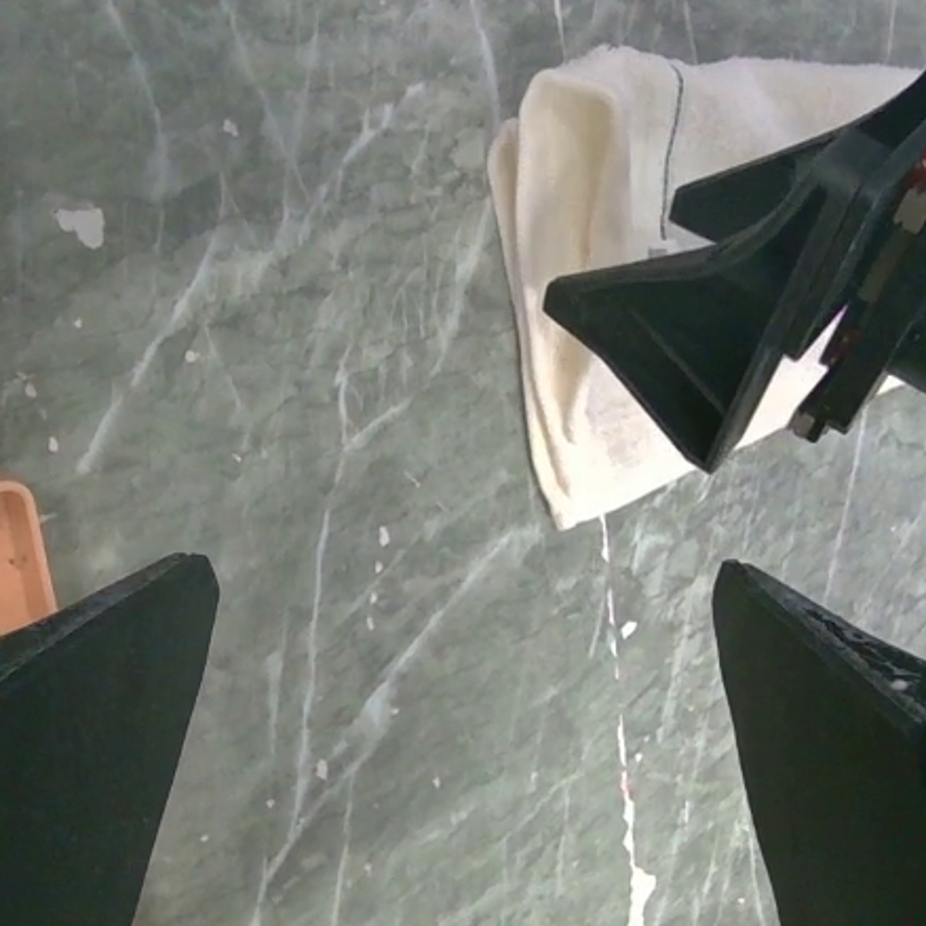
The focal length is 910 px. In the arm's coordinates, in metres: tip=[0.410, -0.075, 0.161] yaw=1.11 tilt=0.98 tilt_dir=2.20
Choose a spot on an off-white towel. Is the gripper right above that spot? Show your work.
Off-white towel: at (633, 123)
Where the gripper would land: (187, 493)
Offset right in the picture ≈ 0.176 m
Offset up in the picture ≈ 0.142 m
Picture right, in the arm's axes = (cos(yaw), sin(yaw)) = (cos(1.11), sin(1.11)) = (0.445, 0.896)
Picture up, in the arm's axes = (-sin(yaw), cos(yaw)) = (-0.896, 0.445)
Move = offset right · picture right + offset up · picture up = 0.176 · (0.445, 0.896) + 0.142 · (-0.896, 0.445) = (-0.049, 0.221) m
Target = tip + move = (0.410, -0.075) + (-0.049, 0.221) = (0.361, 0.146) m
Length of the move = √((-0.049)² + 0.221²) = 0.226 m
Lined up (within 0.02 m)? 0.226 ≥ 0.02, so no
